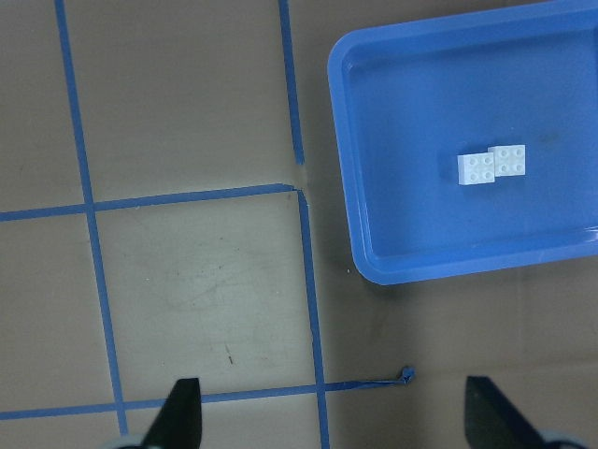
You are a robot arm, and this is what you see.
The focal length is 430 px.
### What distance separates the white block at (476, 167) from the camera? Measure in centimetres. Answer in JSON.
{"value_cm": 46.2}

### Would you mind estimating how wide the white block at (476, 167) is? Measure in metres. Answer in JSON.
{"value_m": 0.035}

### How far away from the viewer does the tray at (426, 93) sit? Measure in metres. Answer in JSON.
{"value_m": 0.472}

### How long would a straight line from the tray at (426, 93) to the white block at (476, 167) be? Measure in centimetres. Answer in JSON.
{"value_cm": 9.8}

